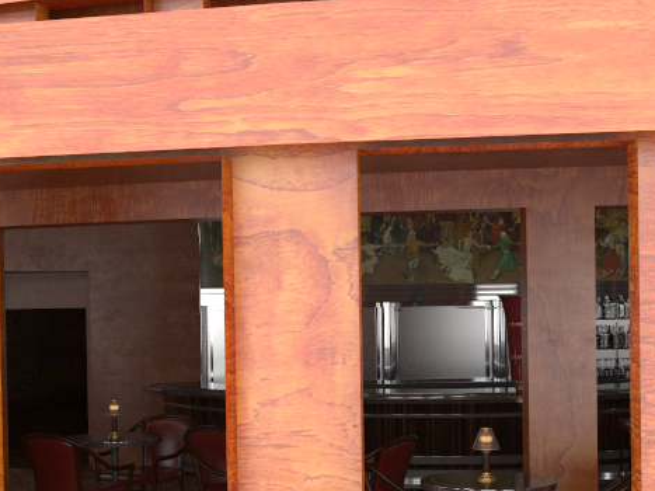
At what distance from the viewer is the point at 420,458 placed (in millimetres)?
13072

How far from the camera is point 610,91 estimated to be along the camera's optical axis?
3.80 metres

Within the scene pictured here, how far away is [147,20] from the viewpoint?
3.94 metres

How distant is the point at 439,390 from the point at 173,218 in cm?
710

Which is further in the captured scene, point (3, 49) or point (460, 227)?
point (460, 227)

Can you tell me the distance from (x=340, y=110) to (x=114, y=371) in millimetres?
11792

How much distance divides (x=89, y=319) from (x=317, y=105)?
40.0 ft

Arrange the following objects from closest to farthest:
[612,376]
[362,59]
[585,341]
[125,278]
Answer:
[362,59]
[585,341]
[125,278]
[612,376]

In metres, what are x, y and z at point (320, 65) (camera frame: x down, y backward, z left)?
(-0.55, -3.87, 0.02)

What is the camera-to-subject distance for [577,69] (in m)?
3.81

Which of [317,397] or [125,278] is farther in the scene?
[125,278]

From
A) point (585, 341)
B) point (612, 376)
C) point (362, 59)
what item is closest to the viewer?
point (362, 59)

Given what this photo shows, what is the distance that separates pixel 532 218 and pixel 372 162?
98 cm

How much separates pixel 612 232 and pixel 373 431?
4962mm

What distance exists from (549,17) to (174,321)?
12.0 m

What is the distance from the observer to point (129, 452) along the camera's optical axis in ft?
49.7

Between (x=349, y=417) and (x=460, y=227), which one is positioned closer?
(x=349, y=417)

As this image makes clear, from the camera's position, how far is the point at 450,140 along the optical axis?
404cm

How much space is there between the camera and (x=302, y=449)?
4.03 metres

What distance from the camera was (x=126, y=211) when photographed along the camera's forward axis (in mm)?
6745

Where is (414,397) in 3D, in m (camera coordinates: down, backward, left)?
(1.56, -12.80, -0.89)

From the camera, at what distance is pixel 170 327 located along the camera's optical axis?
1537cm

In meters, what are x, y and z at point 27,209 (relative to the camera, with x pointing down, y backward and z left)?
(-0.20, -6.90, 1.68)
